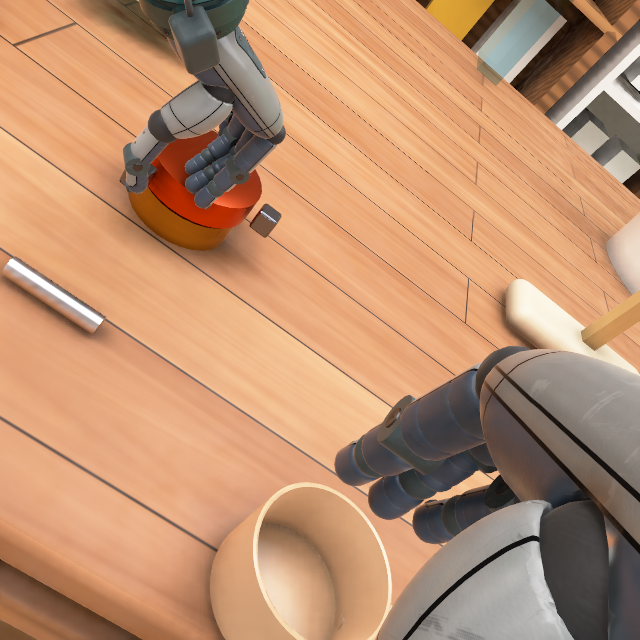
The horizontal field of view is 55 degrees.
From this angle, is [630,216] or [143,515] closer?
[143,515]

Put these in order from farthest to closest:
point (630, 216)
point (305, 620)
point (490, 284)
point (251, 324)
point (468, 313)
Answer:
point (630, 216) > point (490, 284) > point (468, 313) > point (251, 324) > point (305, 620)

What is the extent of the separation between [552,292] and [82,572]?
2.870 ft

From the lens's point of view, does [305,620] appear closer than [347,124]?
Yes

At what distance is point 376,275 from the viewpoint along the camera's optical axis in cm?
71.8

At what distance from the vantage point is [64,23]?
653mm

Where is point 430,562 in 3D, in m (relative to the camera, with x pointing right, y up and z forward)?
(0.016, -0.034, 0.087)

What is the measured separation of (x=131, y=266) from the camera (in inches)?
19.64

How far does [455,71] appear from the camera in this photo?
1556 mm

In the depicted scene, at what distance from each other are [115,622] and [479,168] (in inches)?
41.26

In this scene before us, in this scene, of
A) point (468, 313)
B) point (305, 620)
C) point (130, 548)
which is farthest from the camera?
point (468, 313)

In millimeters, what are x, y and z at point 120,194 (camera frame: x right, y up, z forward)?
(-177, 111, 543)

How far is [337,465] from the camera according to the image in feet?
0.648

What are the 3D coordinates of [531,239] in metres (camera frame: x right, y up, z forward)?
(0.386, 0.147, 1.119)

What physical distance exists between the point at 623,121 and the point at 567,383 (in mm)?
2989

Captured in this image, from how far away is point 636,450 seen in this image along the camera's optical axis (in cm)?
7.7

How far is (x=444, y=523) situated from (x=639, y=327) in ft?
3.757

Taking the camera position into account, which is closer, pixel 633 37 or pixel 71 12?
pixel 71 12

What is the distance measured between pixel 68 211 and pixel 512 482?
0.471 m

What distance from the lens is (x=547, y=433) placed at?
92 millimetres

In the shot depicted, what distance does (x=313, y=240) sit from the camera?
2.244ft

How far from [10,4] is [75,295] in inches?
14.92

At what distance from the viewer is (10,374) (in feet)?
1.259
